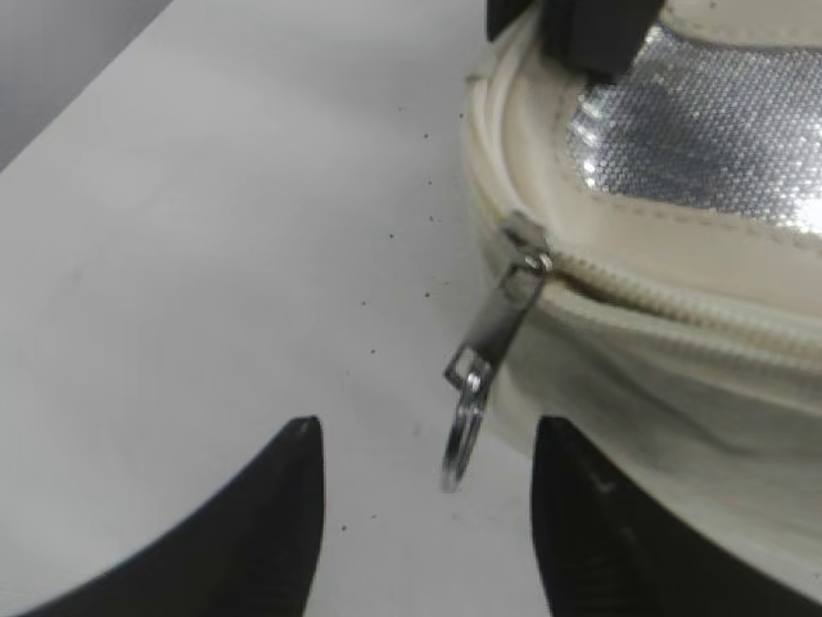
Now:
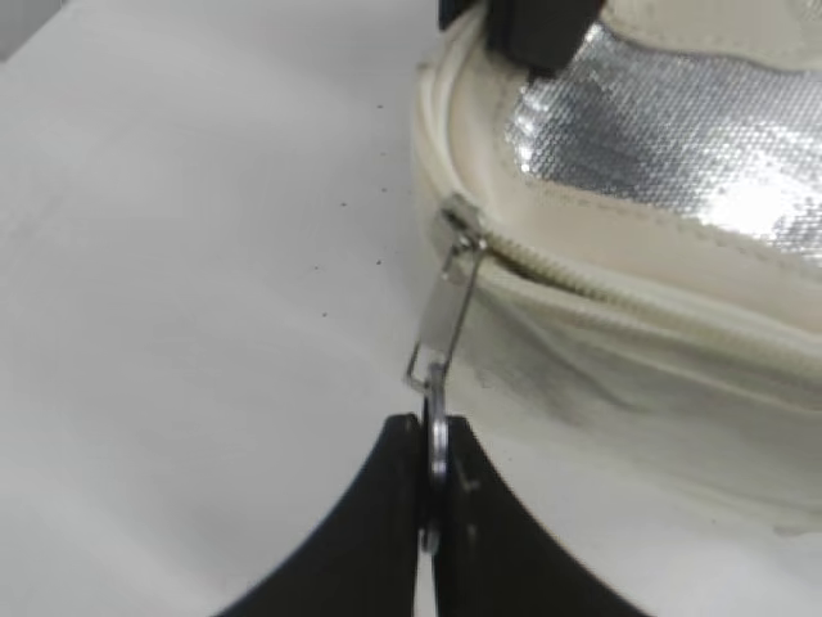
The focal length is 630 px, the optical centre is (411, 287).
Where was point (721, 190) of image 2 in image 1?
[817, 194]
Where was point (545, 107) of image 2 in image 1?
[606, 115]
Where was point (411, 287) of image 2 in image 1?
[465, 318]
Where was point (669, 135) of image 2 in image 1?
[751, 137]
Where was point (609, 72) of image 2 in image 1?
[674, 74]
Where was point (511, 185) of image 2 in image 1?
[576, 200]
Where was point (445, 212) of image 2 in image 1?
[505, 232]
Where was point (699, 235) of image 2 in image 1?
[798, 246]
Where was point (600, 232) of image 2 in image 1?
[684, 246]
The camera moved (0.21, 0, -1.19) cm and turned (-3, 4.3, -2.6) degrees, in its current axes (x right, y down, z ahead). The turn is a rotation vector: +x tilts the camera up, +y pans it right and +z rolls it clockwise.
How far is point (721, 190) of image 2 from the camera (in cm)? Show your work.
In image 1: (817, 194)
Lens distortion: small
With the camera's turn undone = (817, 194) rotated by (3, -4.3, 2.6) degrees = (760, 182)
Parallax in x = 760 - 721 = 39 px
Pixels from centre = 760 - 411 = 349 px
Depth = (focal length · move right - pixels from centre · move ahead) / parallax = (630 · 0.21 - 349 · (-1.19)) / 39 = (132.3 - (-415.31)) / 39 = 547.61 / 39 = 14.0 cm
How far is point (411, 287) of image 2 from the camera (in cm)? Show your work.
In image 1: (465, 318)
Lens distortion: small
With the camera's turn undone = (465, 318) rotated by (3, -4.3, 2.6) degrees = (417, 286)
Parallax in x = 417 - 411 = 6 px, too small to triangulate
Estimated depth ≈ 27.7 cm
